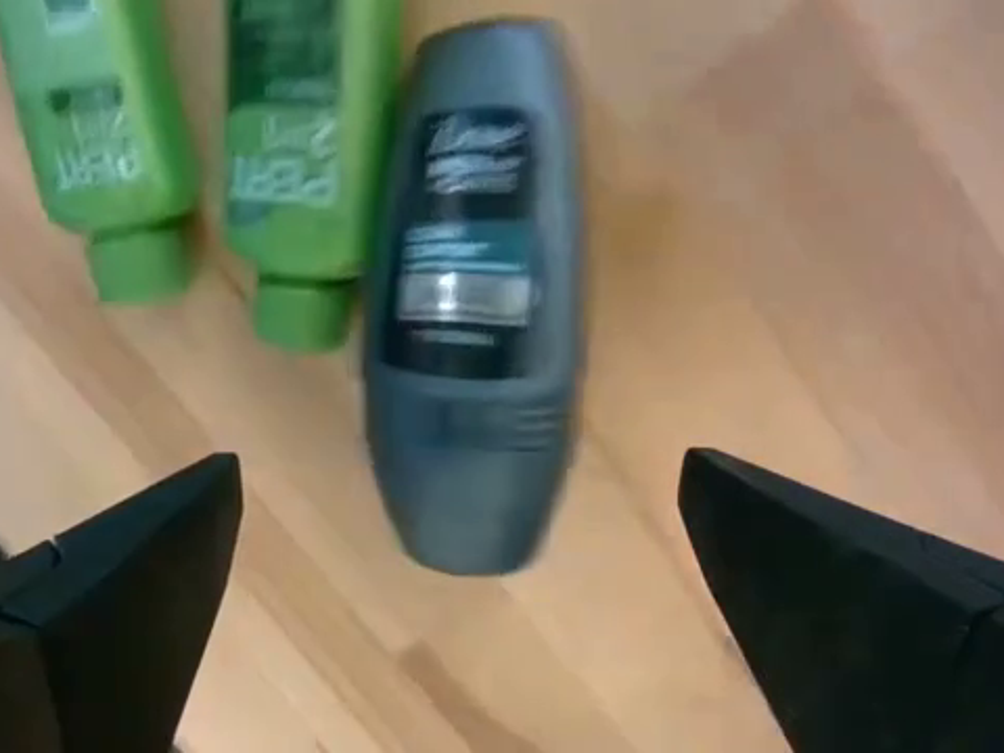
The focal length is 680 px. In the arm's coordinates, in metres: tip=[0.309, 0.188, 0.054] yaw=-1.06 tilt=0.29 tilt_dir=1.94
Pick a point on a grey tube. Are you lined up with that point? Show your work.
Grey tube: at (469, 295)
Where the gripper would land: (505, 436)
Error right in the image ≈ -0.008 m
Error up in the image ≈ 0.026 m
Image right, in the arm's axes = (cos(yaw), sin(yaw)) = (cos(-1.06), sin(-1.06)) = (0.489, -0.872)
Image up, in the arm's axes = (-sin(yaw), cos(yaw)) = (0.872, 0.489)
Move = error right × image right + error up × image up = -0.008 × (0.489, -0.872) + 0.026 × (0.872, 0.489) = (0.019, 0.020) m
Goal = tip + move = (0.309, 0.188) + (0.019, 0.020) = (0.328, 0.208) m
Length of the move = √(0.019² + 0.020²) = 0.028 m
Lined up (within 0.02 m)? 0.028 ≥ 0.02, so no
